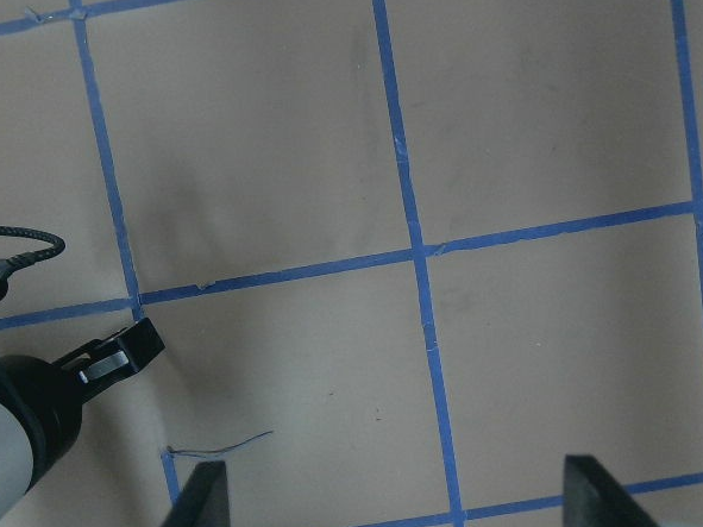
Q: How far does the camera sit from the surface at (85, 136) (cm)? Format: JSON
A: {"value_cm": 46.1}
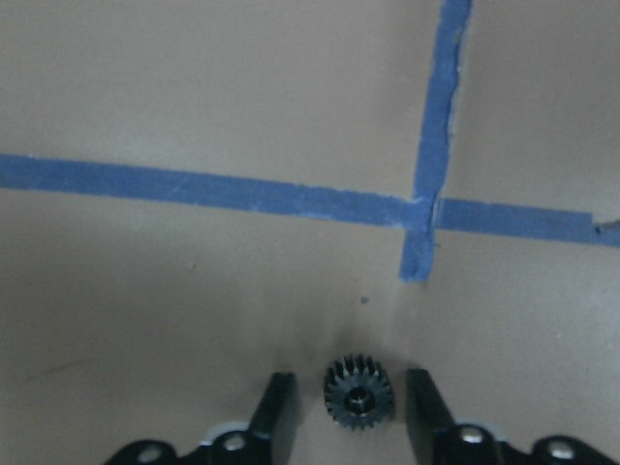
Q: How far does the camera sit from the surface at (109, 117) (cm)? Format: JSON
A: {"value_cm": 13.3}
